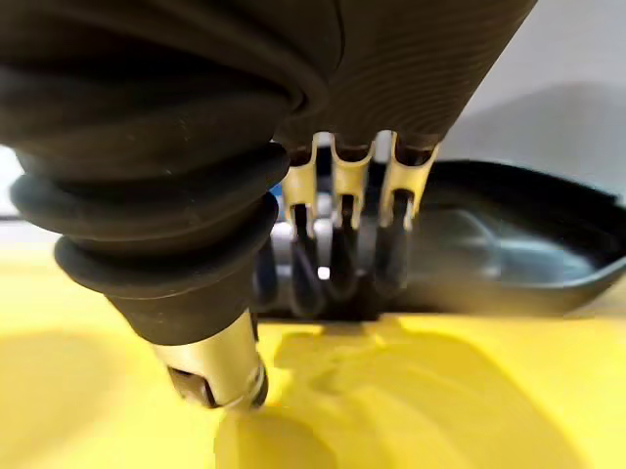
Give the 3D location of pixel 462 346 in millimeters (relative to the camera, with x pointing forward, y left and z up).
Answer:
(136, -72, -46)

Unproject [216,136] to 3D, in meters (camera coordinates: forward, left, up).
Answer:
(0.048, 0.014, 0.018)

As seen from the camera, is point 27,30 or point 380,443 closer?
point 27,30

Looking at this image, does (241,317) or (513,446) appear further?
(513,446)

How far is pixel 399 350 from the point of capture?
5.44 inches

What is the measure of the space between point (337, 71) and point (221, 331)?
6.7 centimetres

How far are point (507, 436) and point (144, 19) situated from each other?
5.84 inches

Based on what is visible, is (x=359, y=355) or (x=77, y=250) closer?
(x=77, y=250)

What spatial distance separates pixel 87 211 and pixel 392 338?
5.29 inches

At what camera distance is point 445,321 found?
0.15 metres

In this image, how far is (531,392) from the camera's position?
0.379ft

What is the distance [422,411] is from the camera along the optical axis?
0.11m

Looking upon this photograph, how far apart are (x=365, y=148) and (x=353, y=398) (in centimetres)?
10.1

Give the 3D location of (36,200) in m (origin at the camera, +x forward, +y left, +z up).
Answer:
(0.044, 0.041, 0.007)

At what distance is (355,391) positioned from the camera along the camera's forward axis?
124 mm

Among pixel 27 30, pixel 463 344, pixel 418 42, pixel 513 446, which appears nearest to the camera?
pixel 27 30

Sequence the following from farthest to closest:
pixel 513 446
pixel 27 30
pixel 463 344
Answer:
pixel 463 344, pixel 513 446, pixel 27 30

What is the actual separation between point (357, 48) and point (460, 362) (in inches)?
5.02

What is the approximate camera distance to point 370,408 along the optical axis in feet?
0.39

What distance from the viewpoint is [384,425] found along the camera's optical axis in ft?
0.37

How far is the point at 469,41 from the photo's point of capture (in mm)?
60

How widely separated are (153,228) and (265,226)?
0.082 feet

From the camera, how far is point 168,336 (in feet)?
0.21
